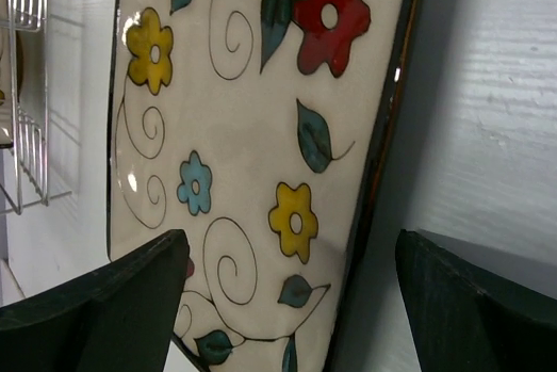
(1) What depth direction, closer to the camera or farther from it, takes the square floral plate located at (259, 54) to the dish rack located at (28, 115)?
Solution: farther
(2) Which side of the image would the square floral plate located at (259, 54) move toward on its way to the dish rack located at (28, 115), the left or the right?
Solution: left
